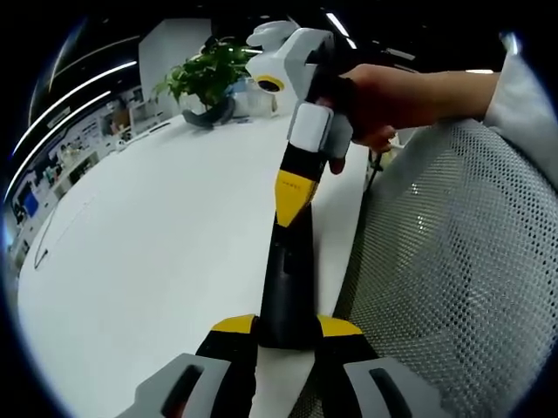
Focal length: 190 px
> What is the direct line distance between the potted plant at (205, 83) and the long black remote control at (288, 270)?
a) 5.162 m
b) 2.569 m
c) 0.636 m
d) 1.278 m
c
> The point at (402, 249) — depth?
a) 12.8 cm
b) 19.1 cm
a
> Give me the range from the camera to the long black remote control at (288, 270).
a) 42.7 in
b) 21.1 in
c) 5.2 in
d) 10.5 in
c
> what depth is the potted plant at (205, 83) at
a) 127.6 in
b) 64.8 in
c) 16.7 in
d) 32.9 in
c
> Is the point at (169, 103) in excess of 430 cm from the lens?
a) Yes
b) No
b
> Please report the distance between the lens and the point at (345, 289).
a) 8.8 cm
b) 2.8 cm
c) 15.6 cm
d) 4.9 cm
c
